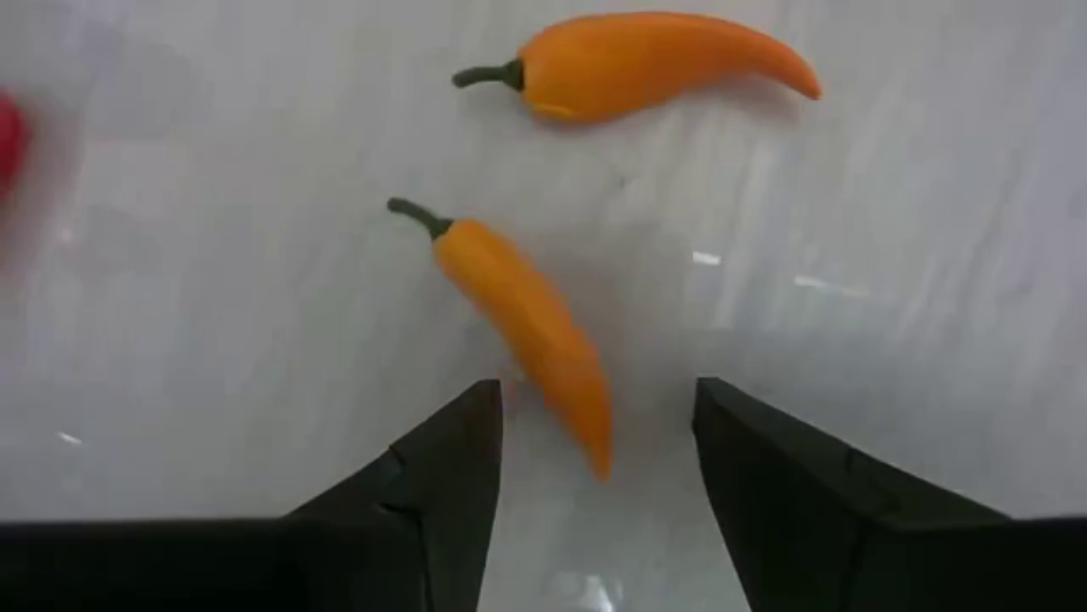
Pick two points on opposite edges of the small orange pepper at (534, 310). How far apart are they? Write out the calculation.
True size ≈ 1.3 cm
Opposite edges: (501, 336), (558, 293)
Size in the image = √((558 − 501)² + (336 − 293)²) = 71 px
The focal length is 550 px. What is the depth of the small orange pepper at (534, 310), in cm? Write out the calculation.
Depth = focal length × true size ÷ size in the image = 550 × 1.3 ÷ 71 = 10.1 cm
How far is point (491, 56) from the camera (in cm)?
11.1
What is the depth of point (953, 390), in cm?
10.7
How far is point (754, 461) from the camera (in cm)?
8.1
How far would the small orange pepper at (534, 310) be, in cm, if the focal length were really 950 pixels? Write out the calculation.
Depth = focal length × true size ÷ size in the image = 950 × 1.3 ÷ 71 = 17.4 cm
